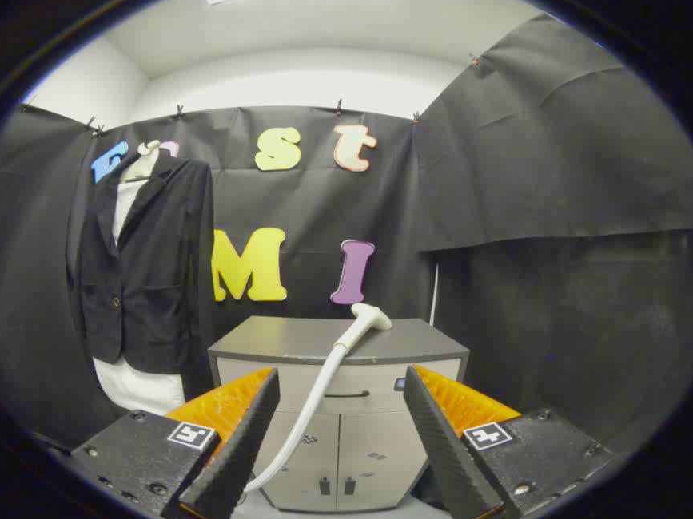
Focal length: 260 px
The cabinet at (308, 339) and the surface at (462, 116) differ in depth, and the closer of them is the cabinet at (308, 339).
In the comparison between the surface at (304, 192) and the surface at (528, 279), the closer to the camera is the surface at (528, 279).
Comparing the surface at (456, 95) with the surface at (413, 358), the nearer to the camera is the surface at (413, 358).
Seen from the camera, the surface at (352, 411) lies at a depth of 43 cm.
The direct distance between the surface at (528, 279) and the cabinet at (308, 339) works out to 54 cm.
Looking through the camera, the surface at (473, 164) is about 65 cm away.
